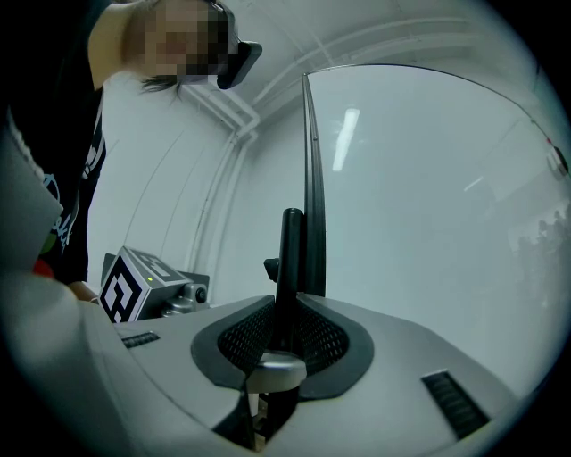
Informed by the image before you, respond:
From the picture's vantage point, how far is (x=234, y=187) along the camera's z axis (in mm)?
1393

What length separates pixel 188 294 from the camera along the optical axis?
112 mm

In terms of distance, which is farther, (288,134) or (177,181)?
(288,134)

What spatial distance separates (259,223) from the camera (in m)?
1.24

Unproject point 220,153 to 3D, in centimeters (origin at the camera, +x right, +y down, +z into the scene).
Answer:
(-73.8, -85.7, 132.4)

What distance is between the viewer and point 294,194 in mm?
1080

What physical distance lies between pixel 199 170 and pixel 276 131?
48.95 inches

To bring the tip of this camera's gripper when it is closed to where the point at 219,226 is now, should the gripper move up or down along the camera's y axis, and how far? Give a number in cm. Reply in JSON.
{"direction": "up", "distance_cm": 7.9}

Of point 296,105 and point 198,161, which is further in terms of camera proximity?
point 296,105

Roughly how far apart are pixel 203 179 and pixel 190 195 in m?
0.21

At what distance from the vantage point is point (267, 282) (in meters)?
0.97

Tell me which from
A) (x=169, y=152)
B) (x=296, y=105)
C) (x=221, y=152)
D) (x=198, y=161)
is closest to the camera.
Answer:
(x=169, y=152)

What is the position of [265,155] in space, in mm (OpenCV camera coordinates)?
(-271, -952, 1622)

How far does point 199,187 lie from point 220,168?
32.0 centimetres

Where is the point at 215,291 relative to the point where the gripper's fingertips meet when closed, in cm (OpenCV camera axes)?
(-64.5, 52.2, 99.3)

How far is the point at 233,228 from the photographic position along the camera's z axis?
135.8 centimetres

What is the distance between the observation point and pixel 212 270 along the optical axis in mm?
1078

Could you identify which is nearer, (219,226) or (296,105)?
(219,226)

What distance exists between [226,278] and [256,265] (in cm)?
38.3

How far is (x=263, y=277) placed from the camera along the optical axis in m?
1.01

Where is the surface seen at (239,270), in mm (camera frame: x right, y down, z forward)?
(-443, 389, 1215)

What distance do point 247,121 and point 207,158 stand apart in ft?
2.29

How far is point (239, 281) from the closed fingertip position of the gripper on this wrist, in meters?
1.22

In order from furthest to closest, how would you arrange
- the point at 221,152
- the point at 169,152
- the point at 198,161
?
the point at 221,152, the point at 198,161, the point at 169,152

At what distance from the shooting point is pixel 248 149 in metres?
1.66

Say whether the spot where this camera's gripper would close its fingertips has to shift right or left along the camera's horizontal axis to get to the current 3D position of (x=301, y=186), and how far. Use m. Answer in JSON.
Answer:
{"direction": "right", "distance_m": 0.127}

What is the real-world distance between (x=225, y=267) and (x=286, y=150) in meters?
1.38
